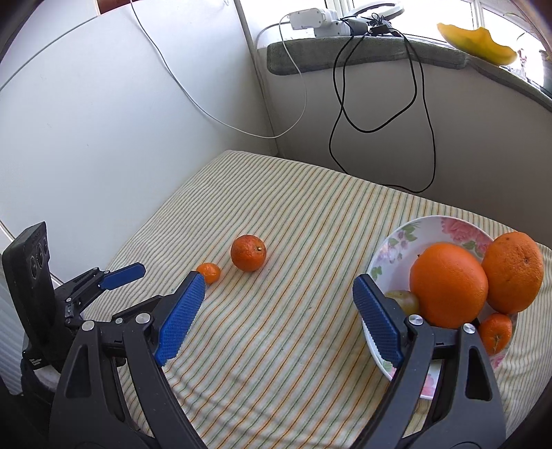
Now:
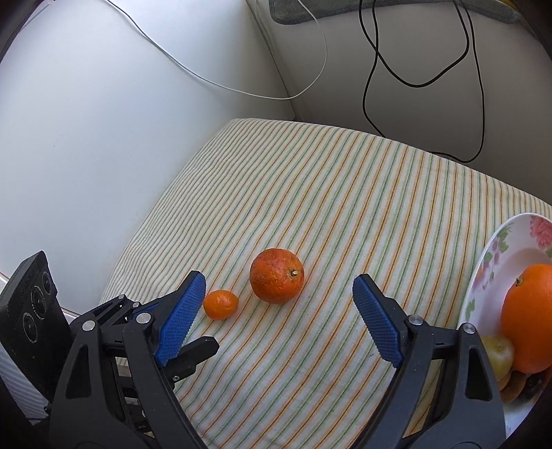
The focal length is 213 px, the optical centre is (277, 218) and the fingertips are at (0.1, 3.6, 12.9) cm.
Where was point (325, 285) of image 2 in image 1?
[280, 262]
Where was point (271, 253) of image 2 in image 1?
[247, 235]
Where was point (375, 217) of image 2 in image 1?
[318, 220]
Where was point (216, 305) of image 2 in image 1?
[205, 271]
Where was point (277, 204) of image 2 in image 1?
[254, 210]
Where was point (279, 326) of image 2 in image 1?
[248, 288]
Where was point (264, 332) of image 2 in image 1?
[237, 292]
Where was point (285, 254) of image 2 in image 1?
[254, 238]
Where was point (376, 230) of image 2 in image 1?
[317, 229]
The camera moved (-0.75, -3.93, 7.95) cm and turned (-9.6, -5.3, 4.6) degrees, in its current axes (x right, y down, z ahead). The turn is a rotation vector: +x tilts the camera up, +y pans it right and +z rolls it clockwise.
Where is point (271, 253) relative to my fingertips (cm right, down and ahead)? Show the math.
Same point in image 1: (247, 235)
Lens distortion: small
Without the rotation = (247, 235) rotated by (9.6, 5.3, -4.6) degrees = (267, 201)
Shift in y = 201 - 253 = -52 px
Pixels from centre = 201 - 218 = -17 px
Depth = (focal length * move down - pixels from centre * move ahead) / shift = (213 * (-3.93) - (-17) * 7.95) / (-52) = (-837.09 - (-135.15)) / (-52) = -701.94 / (-52) = 13.5 cm
Right of the camera = (x - centre x) * depth / focal length = (271 - 277) * 13.5 / 213 = -0.4 cm
Down from the camera = (y - centre y) * depth / focal length = (253 - 218) * 13.5 / 213 = 2.2 cm
From the fingertips = (right, down, depth) - fingertips = (-0.4, 2.2, 13.5) - (0.1, 3.6, 12.9) = (-0.5, -1.4, 0.6) cm
Between the fingers? maybe
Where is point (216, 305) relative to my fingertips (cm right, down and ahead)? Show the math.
Same point in image 1: (205, 271)
Lens distortion: small
Without the rotation = (205, 271) rotated by (9.6, 5.3, -4.6) degrees = (231, 238)
Shift in y = 238 - 305 = -67 px
Pixels from centre = 238 - 218 = 20 px
Depth = (focal length * move down - pixels from centre * move ahead) / shift = (213 * (-3.93) - 20 * 7.95) / (-67) = (-837.09 - 159) / (-67) = -996.09 / (-67) = 14.9 cm
Right of the camera: about -4.7 cm
Down from the camera: about 6.7 cm
From the fingertips = (right, down, depth) - fingertips = (-4.7, 6.7, 14.9) - (0.1, 3.6, 12.9) = (-4.8, 3.1, 2.0) cm
Between the fingers? no
